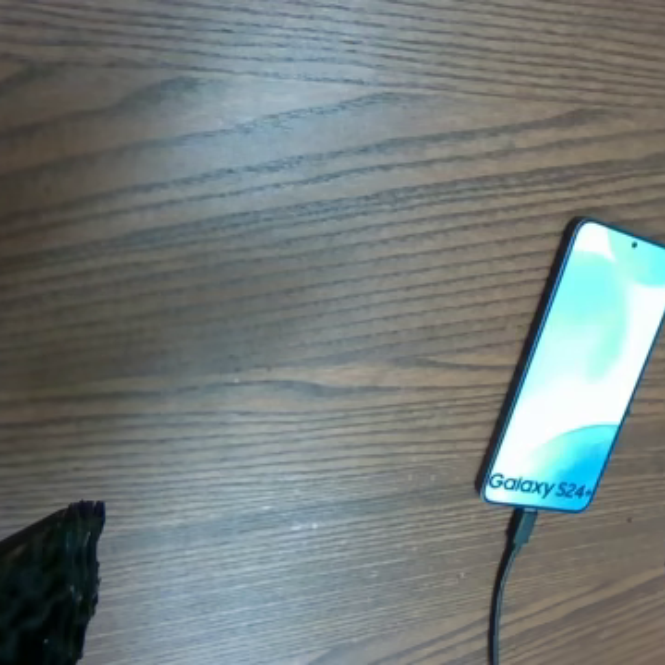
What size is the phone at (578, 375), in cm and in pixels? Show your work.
True size: about 15.5 cm
Opposite edges: (531, 507), (630, 234)
Size in pixels = sqrt((630 - 531)^2 + (507 - 234)^2) = 290 px
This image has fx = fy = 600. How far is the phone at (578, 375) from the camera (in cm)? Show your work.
Distance = focal length * true size / size in pixels = 600 * 15.5 / 290 = 32.1 cm
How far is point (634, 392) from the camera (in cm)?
33.5
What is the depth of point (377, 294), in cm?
27.6
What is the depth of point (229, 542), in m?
0.286
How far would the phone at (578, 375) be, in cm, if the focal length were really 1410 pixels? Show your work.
Distance = focal length * true size / size in pixels = 1410 * 15.5 / 290 = 75.4 cm
